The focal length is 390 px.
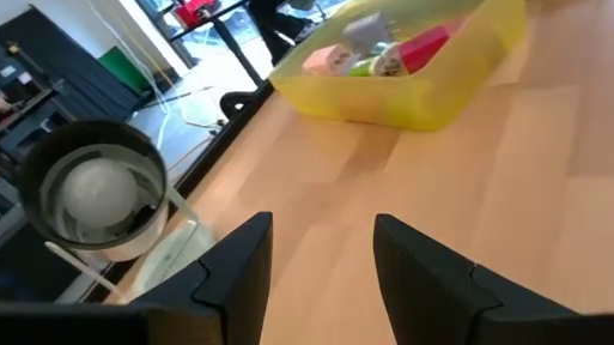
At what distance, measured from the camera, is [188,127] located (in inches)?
148.44

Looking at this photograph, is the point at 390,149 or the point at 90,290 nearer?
the point at 390,149

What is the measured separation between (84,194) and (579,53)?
1.436 feet

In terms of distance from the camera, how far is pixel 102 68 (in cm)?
467.1

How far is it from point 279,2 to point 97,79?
3.12 m

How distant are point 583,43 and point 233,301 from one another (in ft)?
1.33

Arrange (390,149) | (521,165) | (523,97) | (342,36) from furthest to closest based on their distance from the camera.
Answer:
(342,36) → (390,149) → (523,97) → (521,165)

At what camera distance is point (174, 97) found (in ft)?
16.07

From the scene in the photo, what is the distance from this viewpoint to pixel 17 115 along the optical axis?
2.93 m

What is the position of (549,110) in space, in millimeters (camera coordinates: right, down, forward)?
(192, -49, 313)

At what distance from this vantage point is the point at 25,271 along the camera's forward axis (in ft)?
8.11

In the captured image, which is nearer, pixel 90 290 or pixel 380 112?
pixel 380 112

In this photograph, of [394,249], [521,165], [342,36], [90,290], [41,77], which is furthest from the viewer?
[41,77]

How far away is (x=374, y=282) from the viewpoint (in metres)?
0.28

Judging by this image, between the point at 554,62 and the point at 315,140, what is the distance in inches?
9.78

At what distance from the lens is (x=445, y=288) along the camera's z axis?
0.07m

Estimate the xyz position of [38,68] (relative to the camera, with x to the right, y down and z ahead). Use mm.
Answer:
(-2180, -841, 2987)

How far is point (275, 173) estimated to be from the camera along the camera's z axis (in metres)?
0.46

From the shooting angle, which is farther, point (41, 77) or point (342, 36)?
point (41, 77)

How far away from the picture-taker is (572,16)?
0.39 metres

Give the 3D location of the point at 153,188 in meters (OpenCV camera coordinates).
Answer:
(-0.138, 0.014, 0.341)

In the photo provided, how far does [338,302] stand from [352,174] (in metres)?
0.14

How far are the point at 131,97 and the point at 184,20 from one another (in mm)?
2652
